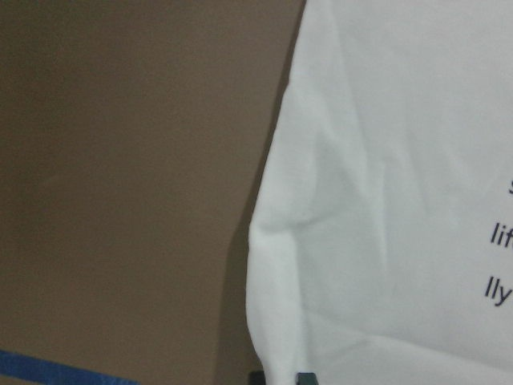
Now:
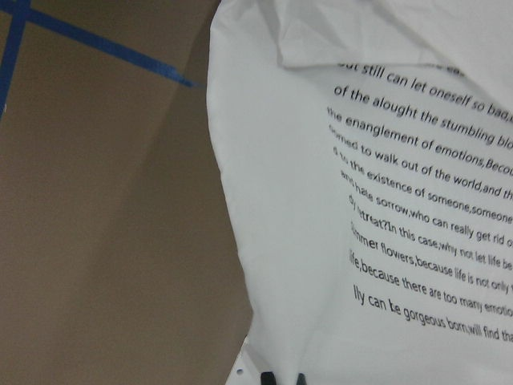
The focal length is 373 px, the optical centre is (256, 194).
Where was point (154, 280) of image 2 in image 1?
out of view
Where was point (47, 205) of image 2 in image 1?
out of view
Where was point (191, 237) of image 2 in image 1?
out of view
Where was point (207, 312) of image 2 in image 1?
out of view
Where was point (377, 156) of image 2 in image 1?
out of view
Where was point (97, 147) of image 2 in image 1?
out of view
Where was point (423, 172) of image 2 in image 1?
out of view
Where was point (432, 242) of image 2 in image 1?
out of view
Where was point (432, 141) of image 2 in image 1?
out of view
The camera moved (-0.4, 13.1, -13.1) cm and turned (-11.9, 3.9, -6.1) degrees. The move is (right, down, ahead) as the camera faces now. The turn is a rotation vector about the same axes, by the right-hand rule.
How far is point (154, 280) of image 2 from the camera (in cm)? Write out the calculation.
In image 1: out of view, so can't triangulate
Depth by eye ≈ 33.2 cm
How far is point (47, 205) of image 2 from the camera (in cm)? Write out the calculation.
In image 1: out of view, so can't triangulate
Depth by eye ≈ 30.9 cm
